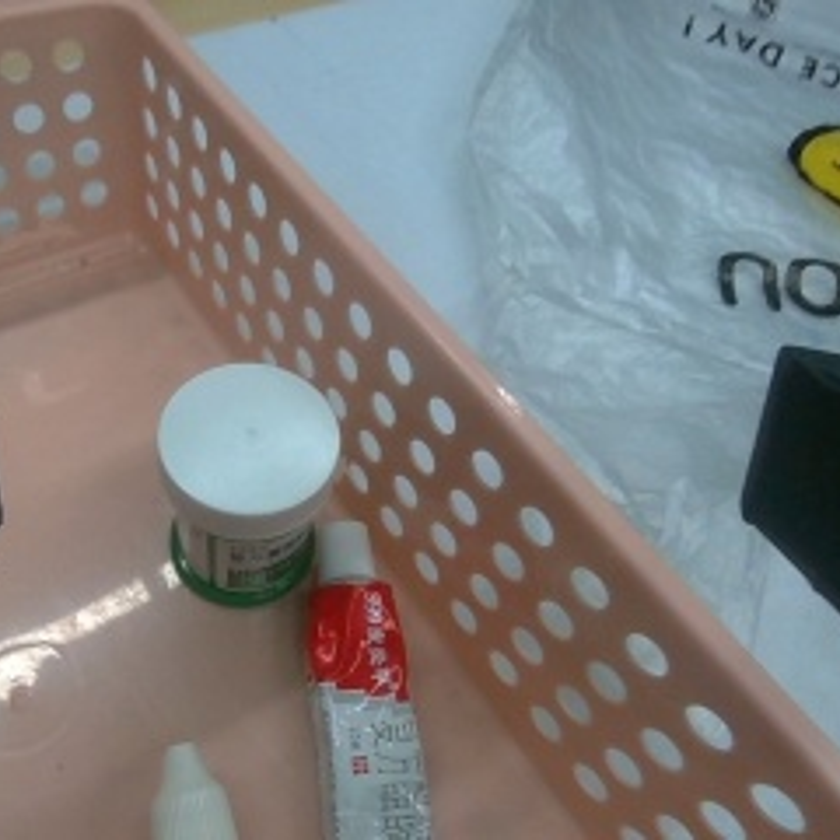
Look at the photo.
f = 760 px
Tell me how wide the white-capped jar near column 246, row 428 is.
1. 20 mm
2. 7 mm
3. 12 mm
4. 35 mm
4
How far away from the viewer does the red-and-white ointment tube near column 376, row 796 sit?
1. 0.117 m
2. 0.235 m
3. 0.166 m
3
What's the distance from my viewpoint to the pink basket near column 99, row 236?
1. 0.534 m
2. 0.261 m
2
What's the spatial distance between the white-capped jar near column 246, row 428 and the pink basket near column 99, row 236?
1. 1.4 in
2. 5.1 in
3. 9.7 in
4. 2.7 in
2
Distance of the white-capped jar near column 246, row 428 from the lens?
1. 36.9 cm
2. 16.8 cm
2
